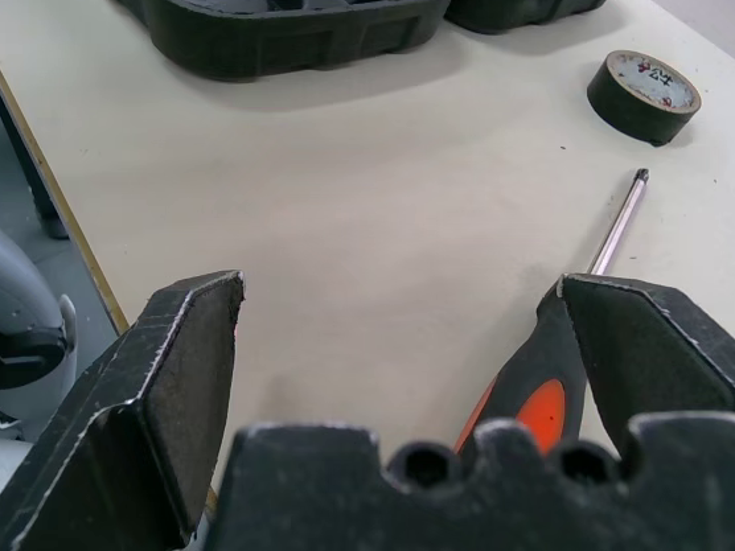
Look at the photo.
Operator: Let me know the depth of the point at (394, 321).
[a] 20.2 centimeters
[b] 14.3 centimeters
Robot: b
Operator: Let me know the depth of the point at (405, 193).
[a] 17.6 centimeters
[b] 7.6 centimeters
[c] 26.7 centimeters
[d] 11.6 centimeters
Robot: a
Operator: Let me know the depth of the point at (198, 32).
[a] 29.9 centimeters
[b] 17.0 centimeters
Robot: b
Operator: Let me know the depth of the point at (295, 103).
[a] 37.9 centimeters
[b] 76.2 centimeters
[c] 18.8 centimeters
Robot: c
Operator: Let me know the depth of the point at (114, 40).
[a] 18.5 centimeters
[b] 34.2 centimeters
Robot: a
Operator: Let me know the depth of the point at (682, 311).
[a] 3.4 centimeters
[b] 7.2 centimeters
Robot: b
